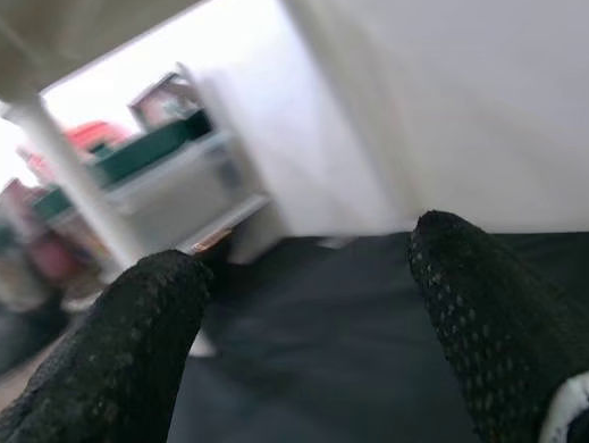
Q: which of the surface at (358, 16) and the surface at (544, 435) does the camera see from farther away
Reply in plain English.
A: The surface at (358, 16) is deeper.
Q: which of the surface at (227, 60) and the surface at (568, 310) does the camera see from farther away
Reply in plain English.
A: The surface at (227, 60) is deeper.
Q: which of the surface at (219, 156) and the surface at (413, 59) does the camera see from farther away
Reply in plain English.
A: The surface at (219, 156) is deeper.
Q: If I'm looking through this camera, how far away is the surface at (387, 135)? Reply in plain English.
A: The camera is 0.593 meters from the surface at (387, 135).
